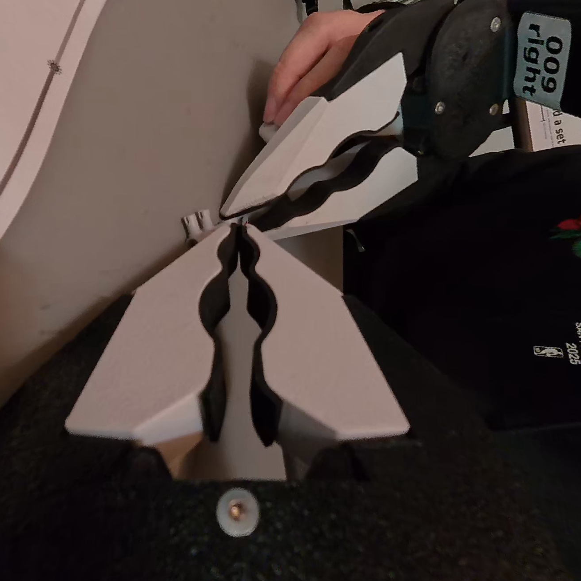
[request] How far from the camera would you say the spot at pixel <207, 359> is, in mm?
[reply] 78 mm, roughly.
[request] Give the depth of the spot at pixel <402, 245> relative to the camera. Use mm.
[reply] The depth is 353 mm.
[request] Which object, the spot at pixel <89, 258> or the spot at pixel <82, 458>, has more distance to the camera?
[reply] The spot at pixel <89, 258> is further.
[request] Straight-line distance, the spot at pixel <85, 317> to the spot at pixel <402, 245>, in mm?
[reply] My estimate is 307 mm.
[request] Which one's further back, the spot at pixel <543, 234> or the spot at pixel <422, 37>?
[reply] The spot at pixel <543, 234> is the more distant one.
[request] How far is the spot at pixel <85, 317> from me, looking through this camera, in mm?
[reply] It's roughly 97 mm from the lens.
